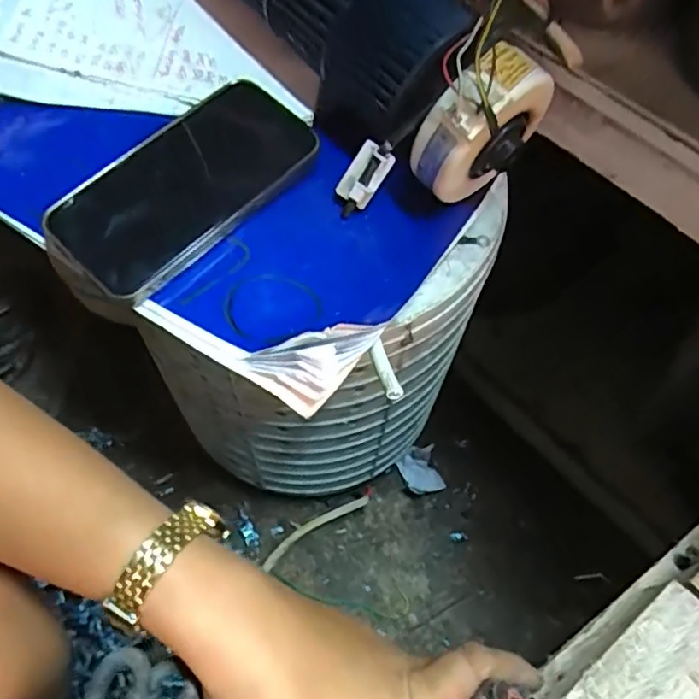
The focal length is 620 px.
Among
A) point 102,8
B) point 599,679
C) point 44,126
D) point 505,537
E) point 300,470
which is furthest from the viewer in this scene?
point 505,537

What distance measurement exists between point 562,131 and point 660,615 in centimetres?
28.5

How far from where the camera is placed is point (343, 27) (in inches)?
14.42

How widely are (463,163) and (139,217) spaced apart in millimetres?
189

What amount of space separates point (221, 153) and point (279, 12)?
0.346ft

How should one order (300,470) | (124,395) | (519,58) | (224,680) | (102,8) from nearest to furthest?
1. (224,680)
2. (519,58)
3. (102,8)
4. (300,470)
5. (124,395)

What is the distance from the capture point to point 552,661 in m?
0.29

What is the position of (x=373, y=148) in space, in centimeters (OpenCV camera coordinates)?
(1.4, -11.9, 36.7)

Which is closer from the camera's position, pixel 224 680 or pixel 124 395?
pixel 224 680

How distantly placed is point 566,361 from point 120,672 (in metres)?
0.59

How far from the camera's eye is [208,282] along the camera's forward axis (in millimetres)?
361

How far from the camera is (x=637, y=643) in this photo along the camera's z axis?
0.866 feet

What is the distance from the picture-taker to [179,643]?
21.8cm

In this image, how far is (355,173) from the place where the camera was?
37.6 centimetres

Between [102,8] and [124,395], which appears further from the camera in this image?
[124,395]

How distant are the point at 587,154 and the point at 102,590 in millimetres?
363

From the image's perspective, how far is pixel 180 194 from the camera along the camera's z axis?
1.211ft

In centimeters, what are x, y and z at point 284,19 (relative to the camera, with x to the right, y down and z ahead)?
(-4.3, -21.9, 41.1)

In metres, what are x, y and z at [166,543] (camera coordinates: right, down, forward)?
(-0.067, 0.070, 0.226)

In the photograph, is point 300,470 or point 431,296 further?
point 300,470

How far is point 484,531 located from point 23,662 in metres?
0.50

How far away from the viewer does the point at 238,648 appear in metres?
0.22

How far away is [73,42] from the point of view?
408 mm
